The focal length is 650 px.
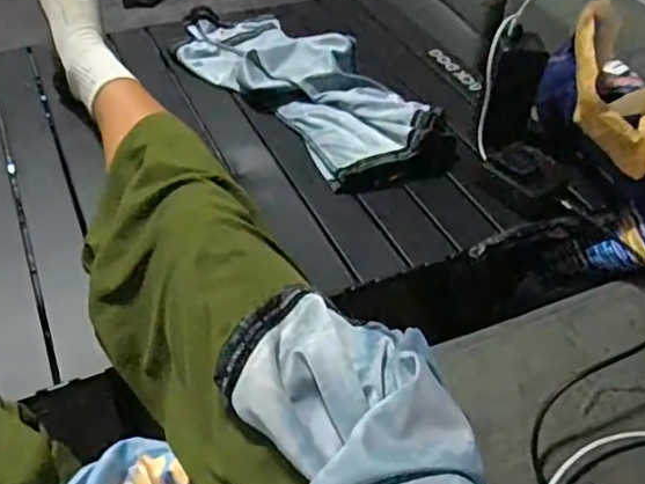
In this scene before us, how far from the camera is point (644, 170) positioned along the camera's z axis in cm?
70.4

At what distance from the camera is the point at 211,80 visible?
0.877m

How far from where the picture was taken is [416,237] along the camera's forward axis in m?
0.690

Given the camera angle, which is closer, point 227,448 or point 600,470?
point 227,448

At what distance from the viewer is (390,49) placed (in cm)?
100.7

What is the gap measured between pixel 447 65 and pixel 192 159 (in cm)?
49.5

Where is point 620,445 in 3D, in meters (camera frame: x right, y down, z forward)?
(0.253, 0.173, 0.576)

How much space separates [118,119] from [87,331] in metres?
0.246

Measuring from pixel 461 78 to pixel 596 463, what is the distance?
55.6cm

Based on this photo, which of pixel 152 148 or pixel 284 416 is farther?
pixel 152 148

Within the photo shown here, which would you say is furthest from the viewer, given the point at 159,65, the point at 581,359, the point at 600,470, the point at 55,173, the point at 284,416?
the point at 159,65

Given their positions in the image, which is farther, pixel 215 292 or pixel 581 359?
pixel 581 359

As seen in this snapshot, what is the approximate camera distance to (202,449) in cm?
46.9

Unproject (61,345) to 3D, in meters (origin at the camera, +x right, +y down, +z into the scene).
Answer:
(-0.234, 0.092, 0.568)

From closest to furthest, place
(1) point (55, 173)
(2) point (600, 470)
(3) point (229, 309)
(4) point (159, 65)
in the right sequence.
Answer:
(3) point (229, 309) → (2) point (600, 470) → (1) point (55, 173) → (4) point (159, 65)

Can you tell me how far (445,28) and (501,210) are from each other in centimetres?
96.2

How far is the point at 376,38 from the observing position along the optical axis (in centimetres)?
101.9

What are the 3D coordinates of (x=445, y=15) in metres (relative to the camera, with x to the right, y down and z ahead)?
(0.288, -0.538, 1.542)

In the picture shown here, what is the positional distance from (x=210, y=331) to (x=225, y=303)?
2.4 centimetres

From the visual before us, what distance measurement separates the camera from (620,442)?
0.578 m

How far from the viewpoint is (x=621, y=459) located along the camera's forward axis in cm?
56.6

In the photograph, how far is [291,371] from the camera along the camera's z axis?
0.435 meters

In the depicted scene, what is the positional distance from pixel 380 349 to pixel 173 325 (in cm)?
16.5
